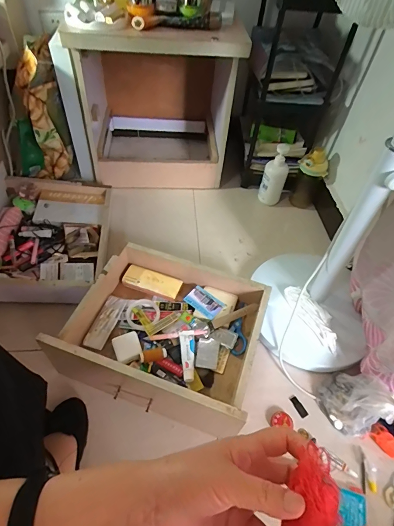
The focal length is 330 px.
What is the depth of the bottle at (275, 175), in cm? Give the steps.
Edges: (285, 143), (265, 205)
Actual size ≈ 20.7 cm
Size in the image = √((285 - 265)² + (205 - 143)²) = 65 px
Depth = focal length · actual size / size in the image = 330 · 20.7 / 65 = 105.1 cm
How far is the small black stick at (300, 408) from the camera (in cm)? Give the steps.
Edges: (291, 396), (305, 417)
Actual size ≈ 5.4 cm
Size in the image = √((305 - 291)² + (417 - 396)²) = 25 px
Depth = focal length · actual size / size in the image = 330 · 5.4 / 25 = 71.3 cm
